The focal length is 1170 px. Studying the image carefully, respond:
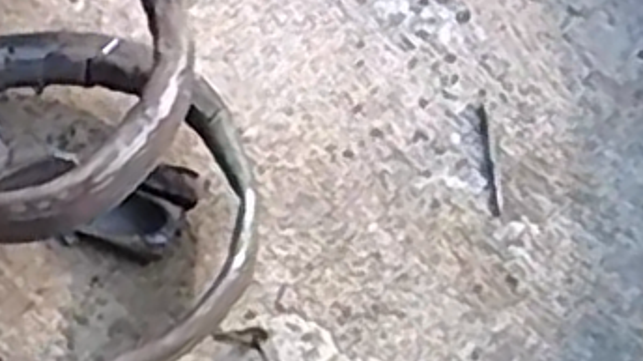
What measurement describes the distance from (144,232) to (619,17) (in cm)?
21.2

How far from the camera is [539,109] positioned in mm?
455

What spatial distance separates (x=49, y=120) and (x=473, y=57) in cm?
16.7

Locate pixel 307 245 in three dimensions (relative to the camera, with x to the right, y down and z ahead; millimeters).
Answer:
(-5, 24, 427)

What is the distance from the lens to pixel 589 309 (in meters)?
0.427

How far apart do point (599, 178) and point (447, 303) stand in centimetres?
7.9

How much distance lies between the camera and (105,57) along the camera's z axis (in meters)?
0.408

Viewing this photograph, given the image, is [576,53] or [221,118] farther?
[576,53]

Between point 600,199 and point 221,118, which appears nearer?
point 221,118

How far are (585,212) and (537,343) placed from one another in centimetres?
5.5

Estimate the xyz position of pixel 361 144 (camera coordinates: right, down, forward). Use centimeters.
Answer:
(1.5, -1.4, 44.4)

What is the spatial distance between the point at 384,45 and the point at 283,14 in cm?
4.2

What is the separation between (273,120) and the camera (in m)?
0.446

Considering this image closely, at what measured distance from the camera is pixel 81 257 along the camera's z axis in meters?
0.420

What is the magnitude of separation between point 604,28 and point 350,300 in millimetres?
155

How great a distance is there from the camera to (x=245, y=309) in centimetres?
41.6

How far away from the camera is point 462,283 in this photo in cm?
42.8

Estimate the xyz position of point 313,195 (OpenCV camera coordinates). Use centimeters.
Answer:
(-0.3, 0.5, 43.5)

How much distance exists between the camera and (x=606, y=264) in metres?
0.433

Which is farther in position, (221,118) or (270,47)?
(270,47)

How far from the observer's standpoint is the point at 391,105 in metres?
0.451
